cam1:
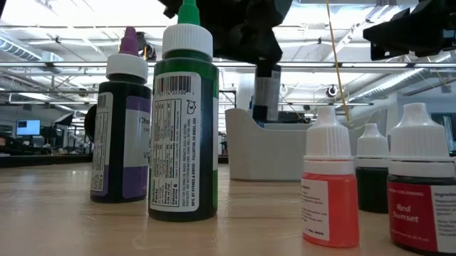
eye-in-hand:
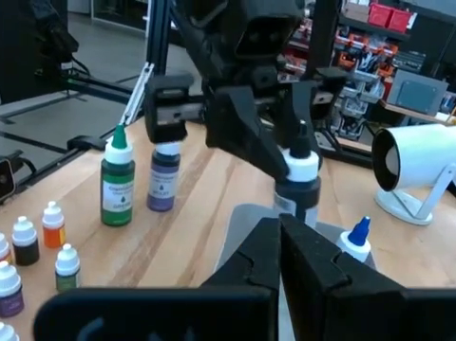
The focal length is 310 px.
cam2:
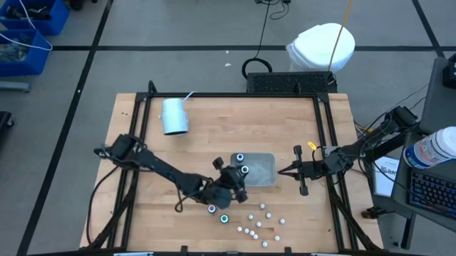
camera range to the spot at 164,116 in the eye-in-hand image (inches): 9
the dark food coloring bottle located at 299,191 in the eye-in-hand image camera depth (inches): 9
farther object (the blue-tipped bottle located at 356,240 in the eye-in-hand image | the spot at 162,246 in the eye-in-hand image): spot at 162,246 in the eye-in-hand image
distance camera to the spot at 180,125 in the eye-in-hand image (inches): 10
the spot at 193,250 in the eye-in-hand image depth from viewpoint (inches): 14
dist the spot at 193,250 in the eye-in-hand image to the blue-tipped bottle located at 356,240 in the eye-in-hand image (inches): 7
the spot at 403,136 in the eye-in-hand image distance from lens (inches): 18
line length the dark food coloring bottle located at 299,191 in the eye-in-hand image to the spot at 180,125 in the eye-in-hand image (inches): 4
